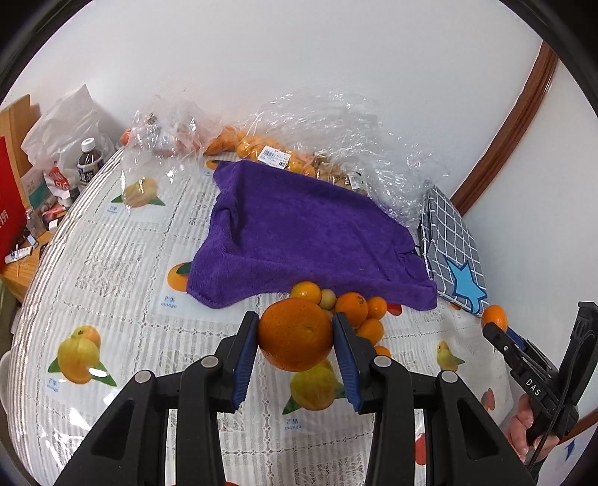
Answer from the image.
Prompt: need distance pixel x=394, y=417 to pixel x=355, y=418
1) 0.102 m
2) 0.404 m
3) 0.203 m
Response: 3

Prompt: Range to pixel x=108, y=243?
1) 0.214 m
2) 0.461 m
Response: 1

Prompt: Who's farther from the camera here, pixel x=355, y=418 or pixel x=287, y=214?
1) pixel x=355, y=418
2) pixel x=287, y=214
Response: 2

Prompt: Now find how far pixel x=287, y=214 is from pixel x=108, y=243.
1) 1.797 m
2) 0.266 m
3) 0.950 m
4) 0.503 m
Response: 2

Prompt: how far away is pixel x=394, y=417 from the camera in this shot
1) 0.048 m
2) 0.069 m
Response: 1

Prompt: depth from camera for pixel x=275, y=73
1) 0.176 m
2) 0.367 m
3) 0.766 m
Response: 2

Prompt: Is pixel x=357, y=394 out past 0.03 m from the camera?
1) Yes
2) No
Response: 1

